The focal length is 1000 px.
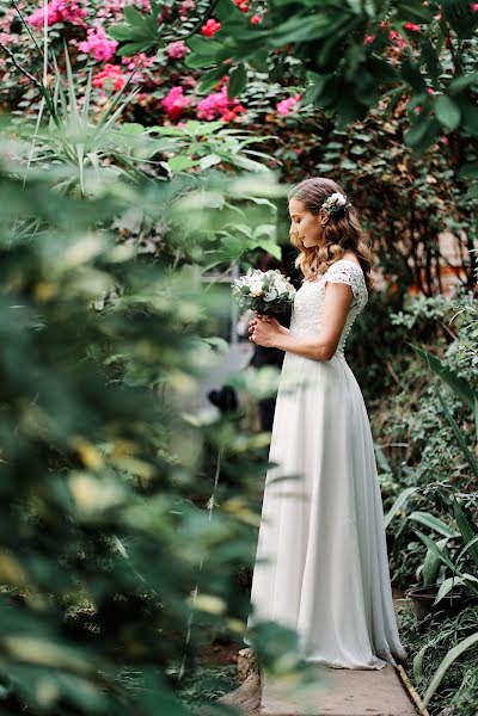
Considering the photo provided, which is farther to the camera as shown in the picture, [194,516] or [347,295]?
[347,295]

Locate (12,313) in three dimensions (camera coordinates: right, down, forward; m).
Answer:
(-0.20, -0.04, 0.87)

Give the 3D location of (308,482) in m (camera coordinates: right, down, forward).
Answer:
(0.28, 0.50, 3.98)

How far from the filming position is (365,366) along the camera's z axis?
7707mm

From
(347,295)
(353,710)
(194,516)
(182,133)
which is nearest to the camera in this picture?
(194,516)

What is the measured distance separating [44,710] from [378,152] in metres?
6.12

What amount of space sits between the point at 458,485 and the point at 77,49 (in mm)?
3911

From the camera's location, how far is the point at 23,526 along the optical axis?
0.95 metres

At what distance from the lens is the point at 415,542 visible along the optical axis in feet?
17.6

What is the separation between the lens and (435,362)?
3.68m

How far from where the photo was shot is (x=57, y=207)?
3.15 ft

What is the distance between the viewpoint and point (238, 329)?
9375 millimetres

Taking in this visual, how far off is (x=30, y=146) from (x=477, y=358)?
3034 millimetres

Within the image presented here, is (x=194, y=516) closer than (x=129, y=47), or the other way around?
(x=194, y=516)

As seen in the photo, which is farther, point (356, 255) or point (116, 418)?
point (356, 255)

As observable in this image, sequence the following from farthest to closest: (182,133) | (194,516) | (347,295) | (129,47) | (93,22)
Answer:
(93,22) > (182,133) > (347,295) > (129,47) > (194,516)

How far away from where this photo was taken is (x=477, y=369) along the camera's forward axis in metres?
4.76

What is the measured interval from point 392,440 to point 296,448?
9.17 feet

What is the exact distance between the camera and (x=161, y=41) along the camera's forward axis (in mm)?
2145

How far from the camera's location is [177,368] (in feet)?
3.34

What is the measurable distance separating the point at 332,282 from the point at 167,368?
2.95 meters

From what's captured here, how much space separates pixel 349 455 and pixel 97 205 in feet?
10.1

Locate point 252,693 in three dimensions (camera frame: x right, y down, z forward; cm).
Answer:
(5, 124, 368)
